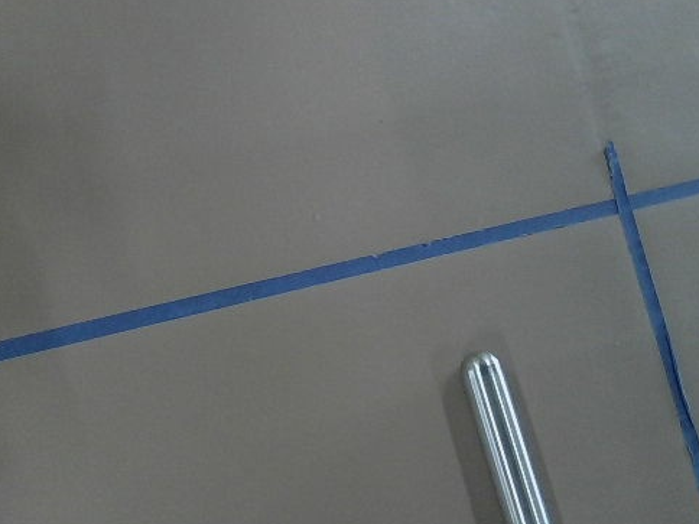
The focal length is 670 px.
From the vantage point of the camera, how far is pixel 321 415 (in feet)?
1.204

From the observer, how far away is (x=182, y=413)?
35.1 centimetres

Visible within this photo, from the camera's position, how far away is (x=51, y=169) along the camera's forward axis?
1.164 ft

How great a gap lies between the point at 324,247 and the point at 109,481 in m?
0.168

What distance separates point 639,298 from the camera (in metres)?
0.421

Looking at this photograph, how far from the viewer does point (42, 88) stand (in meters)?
0.360

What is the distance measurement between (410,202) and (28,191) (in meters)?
0.210

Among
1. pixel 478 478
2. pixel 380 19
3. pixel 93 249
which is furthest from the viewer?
pixel 380 19

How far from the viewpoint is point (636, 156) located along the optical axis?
0.436 metres

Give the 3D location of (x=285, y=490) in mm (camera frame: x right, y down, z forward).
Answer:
(-35, 123, 357)

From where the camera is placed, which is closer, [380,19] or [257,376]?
[257,376]

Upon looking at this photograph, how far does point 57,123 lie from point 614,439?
36.6cm

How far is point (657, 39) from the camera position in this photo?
45.2 cm

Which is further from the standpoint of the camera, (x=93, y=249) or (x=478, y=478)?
(x=478, y=478)

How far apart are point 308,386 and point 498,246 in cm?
14.2

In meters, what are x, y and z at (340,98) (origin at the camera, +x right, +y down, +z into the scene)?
(-0.006, -0.095, 0.397)

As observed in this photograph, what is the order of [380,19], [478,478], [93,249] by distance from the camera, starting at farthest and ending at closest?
[380,19], [478,478], [93,249]

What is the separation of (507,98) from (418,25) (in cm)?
7.1

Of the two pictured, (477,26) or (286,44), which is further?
(477,26)

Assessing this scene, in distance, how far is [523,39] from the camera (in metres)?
0.430

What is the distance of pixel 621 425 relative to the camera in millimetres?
406

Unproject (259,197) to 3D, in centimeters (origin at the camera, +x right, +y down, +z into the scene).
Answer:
(-5.1, -3.6, 37.7)

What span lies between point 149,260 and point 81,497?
126 millimetres
